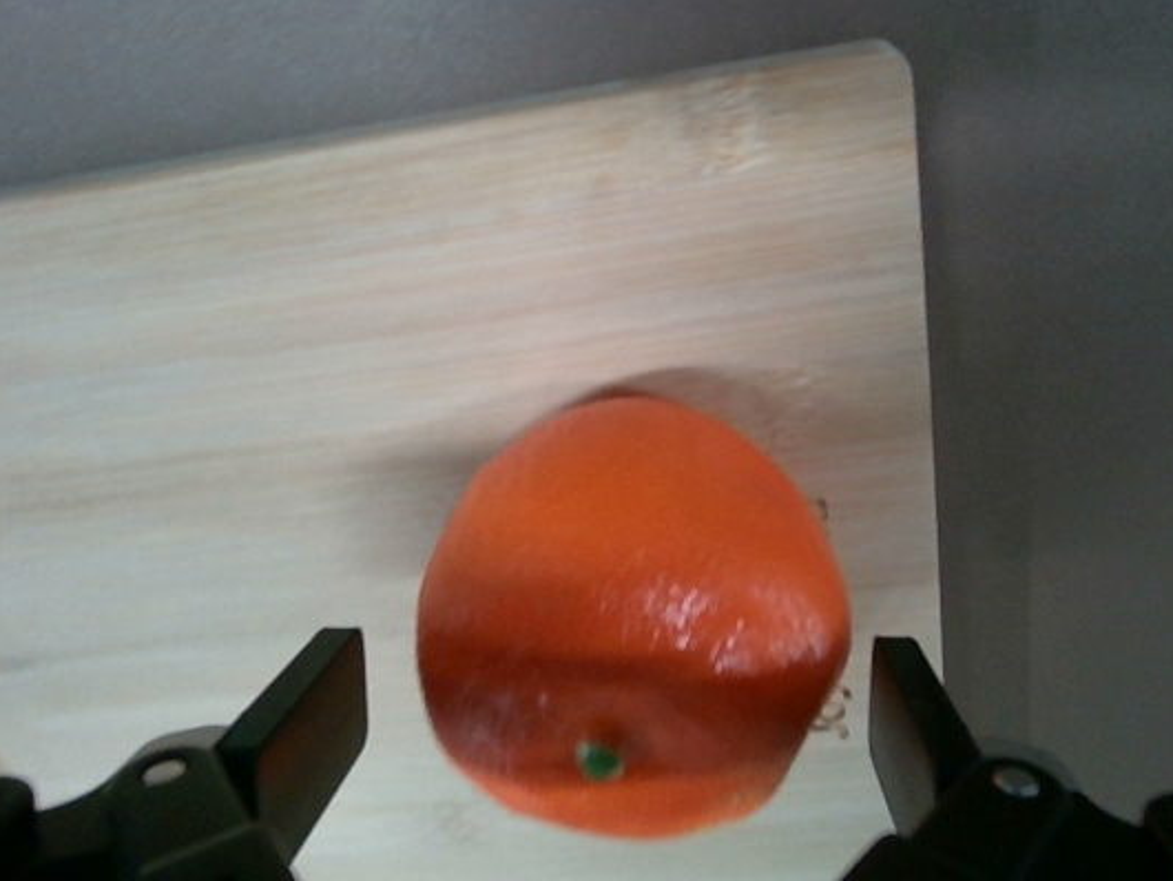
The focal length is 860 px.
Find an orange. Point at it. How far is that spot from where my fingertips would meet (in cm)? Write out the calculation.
Where the fingertips would meet: at (619, 683), depth ≈ 16.4 cm
Orange: at (634, 616), depth ≈ 12.3 cm
Forward = object depth - fingertip depth = 12.3 - 16.4 = -4.1 cm
Right of the fingertips ≈ 0.5 cm
Down from the fingertips ≈ -2.5 cm
Total distance = √(forward² + right² + down²) = √((-4.1)² + 0.5² + (-2.5)²) = 4.8 cm
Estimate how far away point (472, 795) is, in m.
0.220
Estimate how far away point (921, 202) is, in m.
0.161
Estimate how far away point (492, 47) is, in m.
0.153
